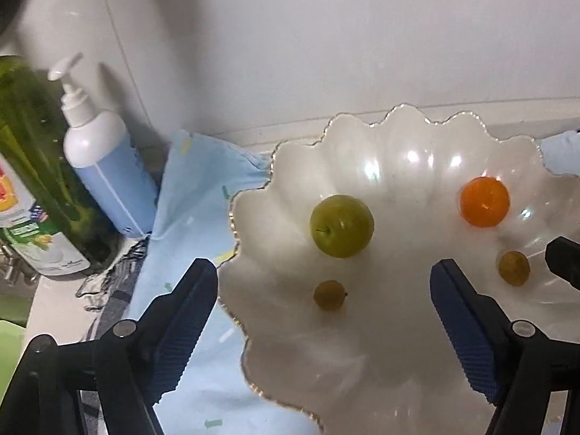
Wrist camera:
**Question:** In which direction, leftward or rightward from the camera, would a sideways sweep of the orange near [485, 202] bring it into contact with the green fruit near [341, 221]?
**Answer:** leftward

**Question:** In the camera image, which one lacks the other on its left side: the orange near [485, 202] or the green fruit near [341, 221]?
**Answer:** the green fruit

